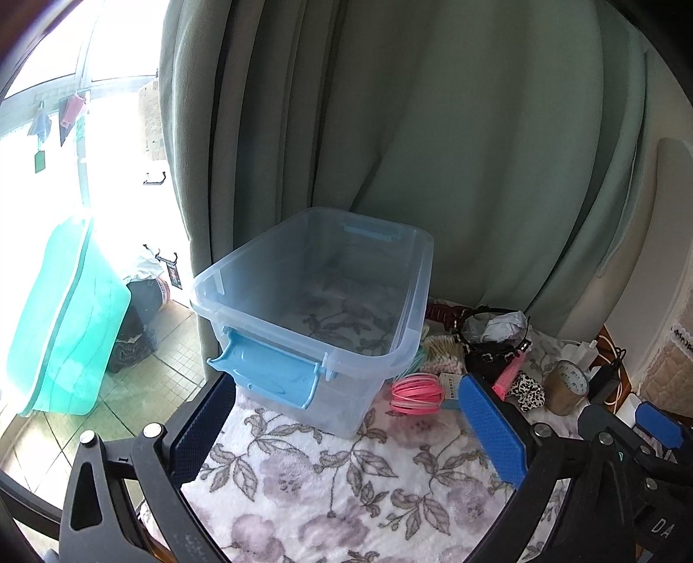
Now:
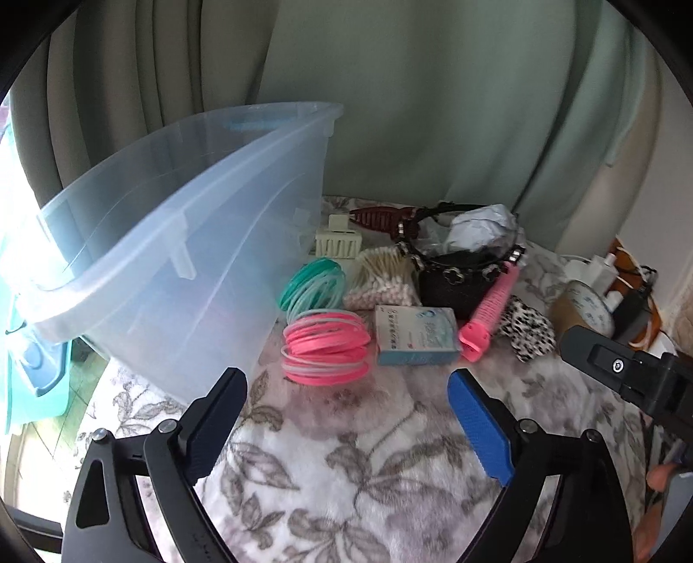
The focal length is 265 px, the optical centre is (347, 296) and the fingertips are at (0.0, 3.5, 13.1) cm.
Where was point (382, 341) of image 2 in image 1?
[445, 393]
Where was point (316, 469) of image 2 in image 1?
[407, 465]
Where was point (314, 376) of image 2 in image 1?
[414, 408]
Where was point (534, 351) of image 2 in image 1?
[531, 404]
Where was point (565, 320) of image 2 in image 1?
[555, 386]
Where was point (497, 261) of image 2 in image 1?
[513, 350]
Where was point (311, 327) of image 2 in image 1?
[411, 382]
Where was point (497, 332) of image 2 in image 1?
[509, 392]
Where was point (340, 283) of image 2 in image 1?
[423, 359]
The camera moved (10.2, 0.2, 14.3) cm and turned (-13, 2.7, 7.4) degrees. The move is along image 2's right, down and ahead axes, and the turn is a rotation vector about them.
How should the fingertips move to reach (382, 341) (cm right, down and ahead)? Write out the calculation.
Match in image 1: (445, 393)
Lens distortion: too large to triangulate
Estimated depth ~ 20.9 cm
Right of the camera = (x - centre x) * depth / focal length = (382 - 347) * 20.9 / 265 = 2.8 cm
Down from the camera = (y - centre y) * depth / focal length = (341 - 296) * 20.9 / 265 = 3.5 cm
Offset = (right, down, depth) - fingertips = (2.8, 3.5, 20.9) - (0.0, 3.5, 13.1) = (2.8, 0.0, 7.8) cm
Would the fingertips close on that exact spot? no
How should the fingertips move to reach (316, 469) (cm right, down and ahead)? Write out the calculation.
Match in image 1: (407, 465)
Lens distortion: too large to triangulate
Estimated depth ~ 16.0 cm
Right of the camera ~ -2.3 cm
Down from the camera ~ 12.5 cm
Offset = (right, down, depth) - fingertips = (-2.3, 12.5, 16.0) - (0.0, 3.5, 13.1) = (-2.3, 9.0, 2.9) cm
Would the fingertips close on that exact spot? no
